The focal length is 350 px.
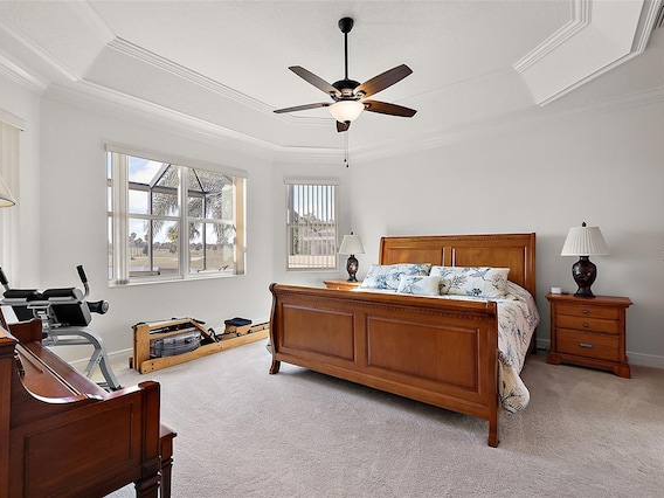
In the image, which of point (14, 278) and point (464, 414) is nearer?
point (464, 414)

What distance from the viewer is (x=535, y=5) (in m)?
2.68

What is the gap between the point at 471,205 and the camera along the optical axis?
4580 millimetres

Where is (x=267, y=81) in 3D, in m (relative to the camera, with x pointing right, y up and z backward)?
(-0.72, 1.85, -3.84)

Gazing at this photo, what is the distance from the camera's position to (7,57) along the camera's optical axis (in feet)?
9.11

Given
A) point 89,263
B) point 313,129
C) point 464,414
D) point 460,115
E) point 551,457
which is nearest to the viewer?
point 551,457

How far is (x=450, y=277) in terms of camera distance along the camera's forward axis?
3.94 m

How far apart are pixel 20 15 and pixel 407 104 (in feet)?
12.1

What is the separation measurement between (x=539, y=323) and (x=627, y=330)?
78 centimetres

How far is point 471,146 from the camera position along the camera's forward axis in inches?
181

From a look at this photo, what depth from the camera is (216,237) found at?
196 inches

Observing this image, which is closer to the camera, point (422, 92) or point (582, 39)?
point (582, 39)

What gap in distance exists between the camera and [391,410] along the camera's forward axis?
2.61 m

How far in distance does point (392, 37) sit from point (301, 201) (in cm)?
300

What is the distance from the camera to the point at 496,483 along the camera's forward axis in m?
1.83

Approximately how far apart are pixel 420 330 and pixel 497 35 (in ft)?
8.61

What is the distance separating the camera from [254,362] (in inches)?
144

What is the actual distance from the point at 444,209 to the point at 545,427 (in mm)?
2984

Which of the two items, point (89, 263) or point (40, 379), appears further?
point (89, 263)

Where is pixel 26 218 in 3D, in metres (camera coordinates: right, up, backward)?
(-2.74, 0.28, -3.11)

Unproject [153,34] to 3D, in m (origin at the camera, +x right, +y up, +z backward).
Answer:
(-1.55, 1.86, -3.01)

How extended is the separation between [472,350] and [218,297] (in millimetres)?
3550

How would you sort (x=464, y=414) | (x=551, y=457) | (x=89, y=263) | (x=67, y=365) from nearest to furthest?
(x=67, y=365)
(x=551, y=457)
(x=464, y=414)
(x=89, y=263)
